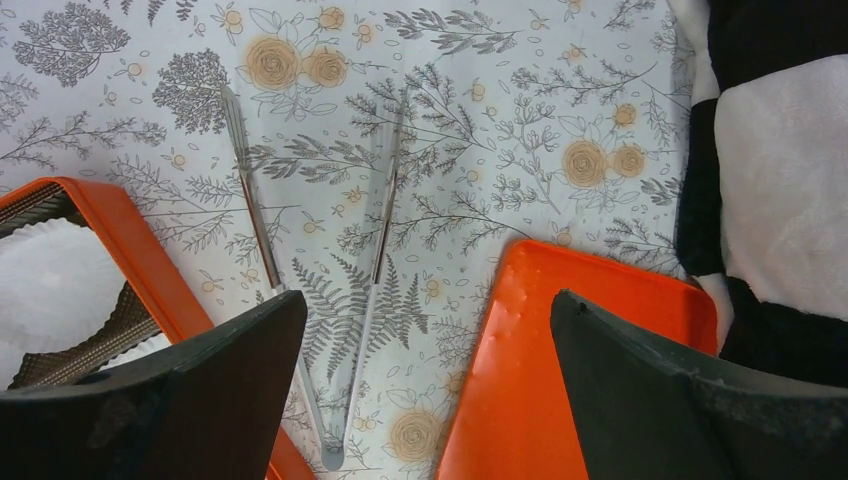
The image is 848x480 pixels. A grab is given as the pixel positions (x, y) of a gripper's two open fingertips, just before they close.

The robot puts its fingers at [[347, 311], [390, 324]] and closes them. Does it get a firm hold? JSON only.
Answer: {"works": true}

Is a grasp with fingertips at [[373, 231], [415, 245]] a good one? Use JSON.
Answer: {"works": false, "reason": "misses"}

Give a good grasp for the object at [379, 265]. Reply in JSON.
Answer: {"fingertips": [[353, 304], [386, 310]]}

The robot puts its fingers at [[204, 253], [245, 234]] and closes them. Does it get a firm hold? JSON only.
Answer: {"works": false, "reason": "misses"}

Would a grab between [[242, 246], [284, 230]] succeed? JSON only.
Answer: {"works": true}

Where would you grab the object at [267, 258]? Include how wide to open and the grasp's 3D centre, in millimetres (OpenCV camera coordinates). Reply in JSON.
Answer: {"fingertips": [[243, 239], [281, 228]], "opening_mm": 29, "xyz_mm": [-124, -8, 324]}

